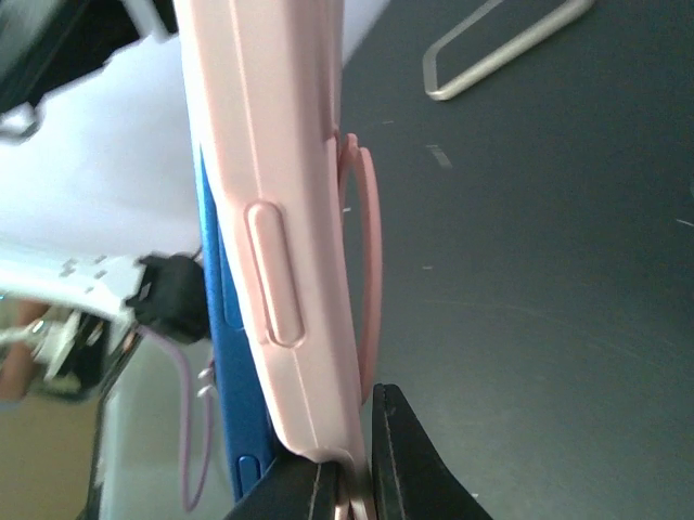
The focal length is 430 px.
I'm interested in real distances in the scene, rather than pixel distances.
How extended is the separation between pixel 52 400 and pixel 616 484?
1.804 metres

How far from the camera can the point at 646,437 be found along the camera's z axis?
212 millimetres

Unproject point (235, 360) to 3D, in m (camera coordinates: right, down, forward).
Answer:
(-0.015, 0.014, 0.060)

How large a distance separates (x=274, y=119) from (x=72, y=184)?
77.3 centimetres

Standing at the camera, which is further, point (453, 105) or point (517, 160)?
point (453, 105)

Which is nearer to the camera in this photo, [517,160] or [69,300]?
[517,160]

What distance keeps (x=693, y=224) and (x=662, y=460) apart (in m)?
0.126

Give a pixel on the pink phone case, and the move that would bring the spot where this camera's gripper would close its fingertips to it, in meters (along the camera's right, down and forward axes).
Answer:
[277, 217], offset (-0.010, -0.038, -0.050)

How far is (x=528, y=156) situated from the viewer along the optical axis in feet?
1.081

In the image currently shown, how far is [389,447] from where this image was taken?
65 mm

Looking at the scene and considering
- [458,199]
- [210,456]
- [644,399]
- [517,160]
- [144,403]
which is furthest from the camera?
[144,403]

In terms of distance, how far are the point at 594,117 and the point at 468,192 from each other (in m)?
0.105

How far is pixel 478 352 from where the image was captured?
0.299m

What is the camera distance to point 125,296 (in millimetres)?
428

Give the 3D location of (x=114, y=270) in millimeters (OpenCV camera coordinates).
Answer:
(-236, 9, 437)

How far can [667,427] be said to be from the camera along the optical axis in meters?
0.208

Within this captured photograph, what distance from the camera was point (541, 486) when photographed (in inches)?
9.40

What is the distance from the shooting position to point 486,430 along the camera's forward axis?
0.275 metres
